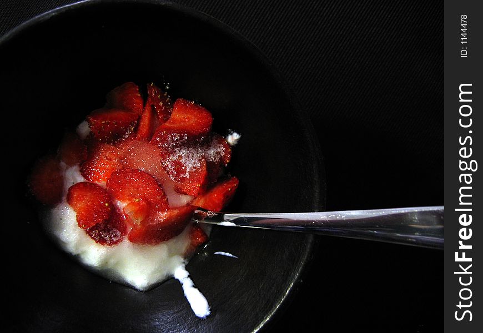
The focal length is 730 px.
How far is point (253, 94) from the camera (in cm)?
35.7
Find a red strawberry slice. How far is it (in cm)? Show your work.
Pixel: (161, 226)
Edges: (129, 240), (194, 211)
Span in pixels = √((194 - 129)² + (240 - 211)²) = 71 px
True span ≈ 3.4 cm
Distance = focal length · true span / span in pixels = 730 · 3.4 / 71 = 35.0 cm
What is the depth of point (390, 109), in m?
0.415
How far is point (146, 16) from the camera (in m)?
0.340
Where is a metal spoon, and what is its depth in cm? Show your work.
Pixel: (350, 223)
Edges: (194, 217), (443, 228)
Span in pixels = √((443 - 194)² + (228 - 217)²) = 249 px
True span ≈ 10.5 cm
Distance = focal length · true span / span in pixels = 730 · 10.5 / 249 = 30.8 cm
